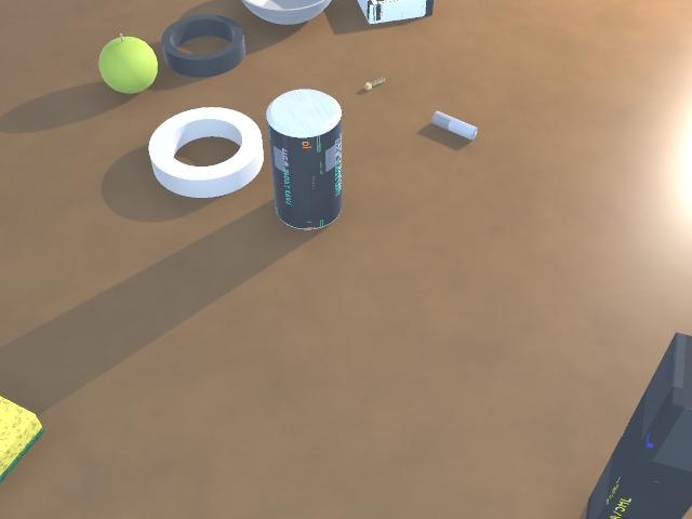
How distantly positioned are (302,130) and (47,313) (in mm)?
277

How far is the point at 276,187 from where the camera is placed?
73.4cm

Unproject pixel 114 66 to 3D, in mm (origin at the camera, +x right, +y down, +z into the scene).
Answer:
(-254, -211, 861)

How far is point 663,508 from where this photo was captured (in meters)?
0.463

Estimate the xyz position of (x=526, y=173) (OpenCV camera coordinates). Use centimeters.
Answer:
(18.6, -8.9, 81.1)

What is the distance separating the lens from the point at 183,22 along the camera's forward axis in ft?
3.147

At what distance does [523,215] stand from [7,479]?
1.673 ft

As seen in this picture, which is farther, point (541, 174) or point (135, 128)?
point (135, 128)

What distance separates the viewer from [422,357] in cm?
66.0

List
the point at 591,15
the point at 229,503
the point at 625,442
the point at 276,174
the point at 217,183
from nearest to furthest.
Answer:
the point at 625,442
the point at 229,503
the point at 276,174
the point at 217,183
the point at 591,15

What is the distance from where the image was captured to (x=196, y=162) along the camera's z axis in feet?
2.704

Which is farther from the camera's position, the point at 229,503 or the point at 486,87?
the point at 486,87

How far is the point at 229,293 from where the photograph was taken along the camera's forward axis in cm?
70.7

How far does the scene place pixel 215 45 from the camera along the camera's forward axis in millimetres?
967

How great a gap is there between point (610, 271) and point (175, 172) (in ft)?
1.401

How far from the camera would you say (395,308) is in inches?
27.35

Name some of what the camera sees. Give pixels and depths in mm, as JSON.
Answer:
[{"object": "battery", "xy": [454, 125], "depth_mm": 845}, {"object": "can", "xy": [306, 158], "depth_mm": 686}]

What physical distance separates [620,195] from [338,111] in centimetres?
30.7
